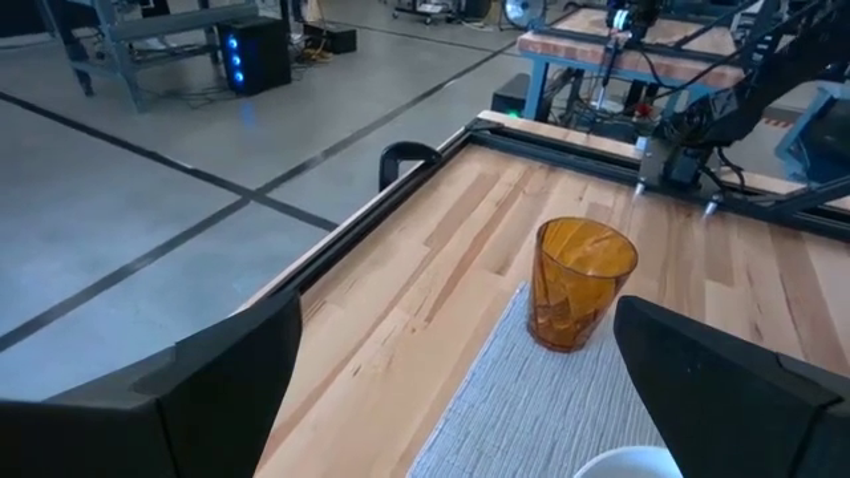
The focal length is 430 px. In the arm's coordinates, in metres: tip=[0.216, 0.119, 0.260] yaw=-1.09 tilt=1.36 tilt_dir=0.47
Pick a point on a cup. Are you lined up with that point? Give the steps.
Cup: at (577, 282)
Spot straight below the gripper: below the image
Error right in the image ≈ 0.125 m
Error up in the image ≈ 0.219 m
Image right, in the arm's axes = (cos(yaw), sin(yaw)) = (cos(-1.09), sin(-1.09)) = (0.462, -0.887)
Image up, in the arm's axes = (-sin(yaw), cos(yaw)) = (0.887, 0.462)
Move = error right × image right + error up × image up = 0.125 × (0.462, -0.887) + 0.219 × (0.887, 0.462) = (0.252, -0.010) m
Target = tip + move = (0.216, 0.119) + (0.252, -0.010) = (0.468, 0.109) m
Distance to move = √(0.252² + (-0.010)²) = 0.252 m
Lined up (within 0.02 m)? 0.252 ≥ 0.02, so no
